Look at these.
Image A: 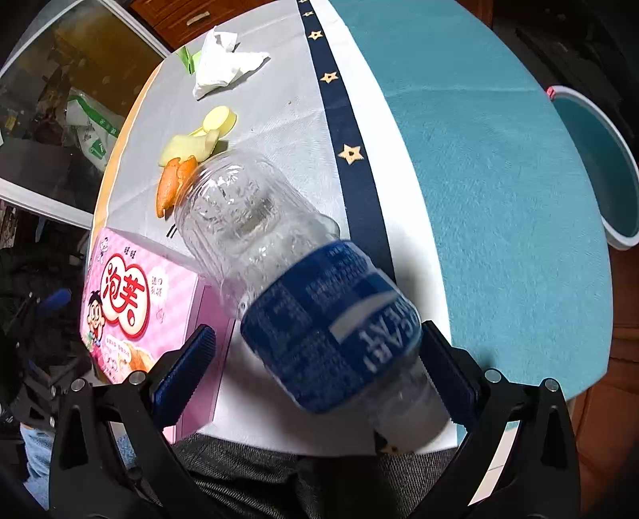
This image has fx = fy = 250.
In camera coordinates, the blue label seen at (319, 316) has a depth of 0.074m.
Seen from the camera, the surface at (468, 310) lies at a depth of 0.112m.
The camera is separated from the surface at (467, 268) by 0.116m.
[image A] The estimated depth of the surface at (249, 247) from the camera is 0.096m.
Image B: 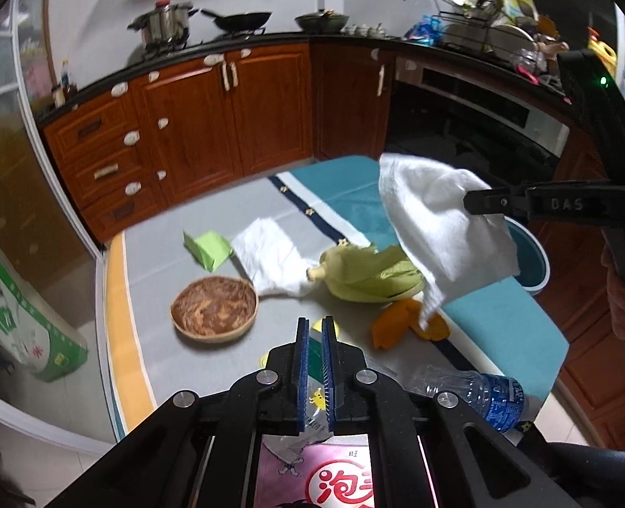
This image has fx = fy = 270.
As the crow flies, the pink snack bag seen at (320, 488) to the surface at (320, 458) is 0.027m.
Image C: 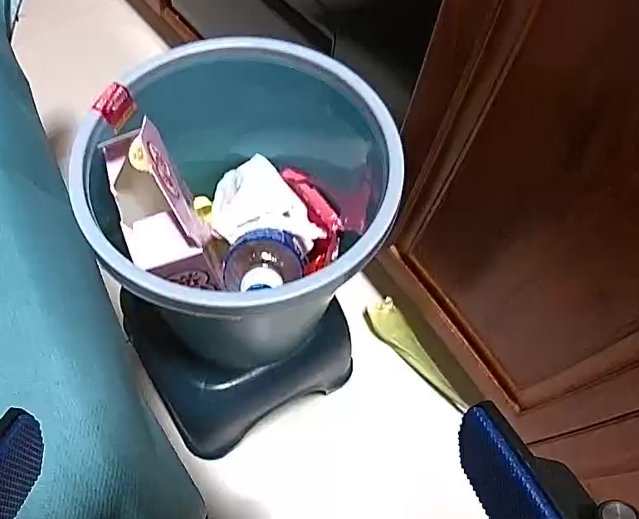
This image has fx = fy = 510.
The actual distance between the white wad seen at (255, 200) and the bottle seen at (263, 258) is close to 0.066m.
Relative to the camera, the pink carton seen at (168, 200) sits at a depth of 0.297m.
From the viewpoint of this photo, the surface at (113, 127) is 0.365m away.
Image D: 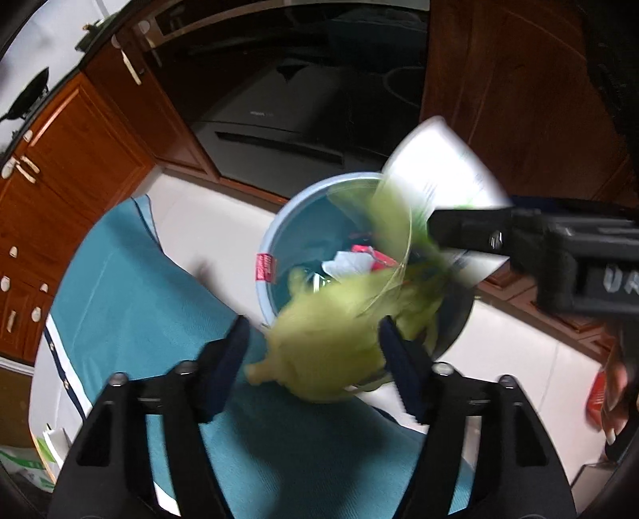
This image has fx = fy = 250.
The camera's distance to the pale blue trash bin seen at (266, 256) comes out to 0.260m.
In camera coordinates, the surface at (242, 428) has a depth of 0.144m.
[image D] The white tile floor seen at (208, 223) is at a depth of 0.856m.
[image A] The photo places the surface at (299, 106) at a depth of 0.168m.
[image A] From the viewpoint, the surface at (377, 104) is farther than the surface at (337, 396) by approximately 0.081m.
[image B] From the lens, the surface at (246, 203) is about 0.460m away.
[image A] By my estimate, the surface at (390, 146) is 0.141m from the camera.
